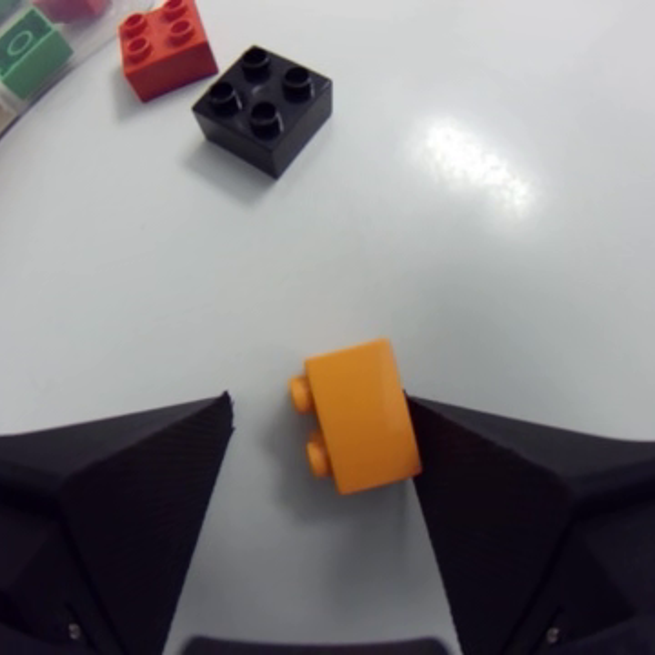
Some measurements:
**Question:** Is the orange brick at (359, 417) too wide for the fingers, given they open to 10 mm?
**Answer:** Yes

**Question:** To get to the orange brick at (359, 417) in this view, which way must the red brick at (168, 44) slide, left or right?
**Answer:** Right

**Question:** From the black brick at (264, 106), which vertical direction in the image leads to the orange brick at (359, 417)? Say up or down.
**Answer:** Down

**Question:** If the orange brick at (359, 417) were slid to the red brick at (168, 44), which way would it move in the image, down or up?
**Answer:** Up

